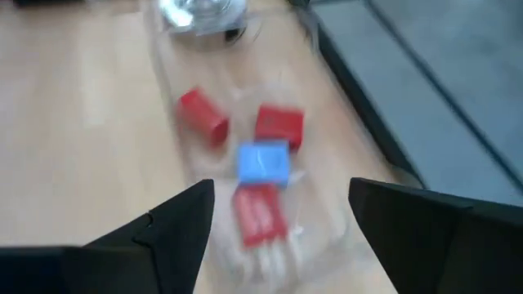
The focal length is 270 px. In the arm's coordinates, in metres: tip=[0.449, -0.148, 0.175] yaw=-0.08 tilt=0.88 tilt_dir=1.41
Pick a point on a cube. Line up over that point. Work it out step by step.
Cube: at (263, 162)
Going straight down, the gripper lands at: (251, 254)
Gap right in the picture: about 0.009 m
Gap up in the picture: about 0.089 m
Picture right, in the arm's axes = (cos(yaw), sin(yaw)) = (cos(-0.08), sin(-0.08)) = (0.997, -0.080)
Picture up, in the arm's axes = (-sin(yaw), cos(yaw)) = (0.080, 0.997)
Move = gap right * picture right + gap up * picture up = 0.009 * (0.997, -0.080) + 0.089 * (0.080, 0.997) = (0.016, 0.088) m
Target = tip + move = (0.449, -0.148) + (0.016, 0.088) = (0.465, -0.060) m
Distance to move = sqrt(0.016^2 + 0.088^2) = 0.089 m
Lined up before moving (within 0.02 m)? 0.089 >= 0.02, so no
